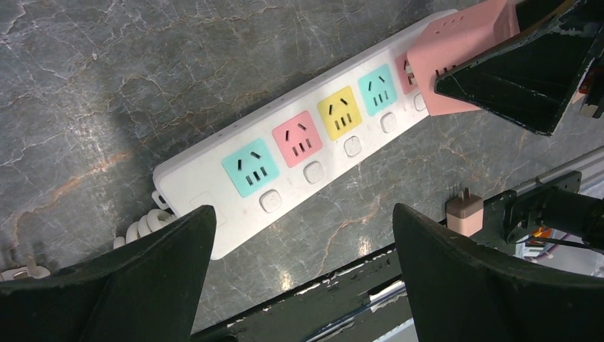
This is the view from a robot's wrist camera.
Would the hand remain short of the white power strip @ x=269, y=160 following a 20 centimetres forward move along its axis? Nope
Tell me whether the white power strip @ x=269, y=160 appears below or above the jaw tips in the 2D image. Above
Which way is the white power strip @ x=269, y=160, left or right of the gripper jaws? Left
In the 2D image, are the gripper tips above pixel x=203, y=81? Nope
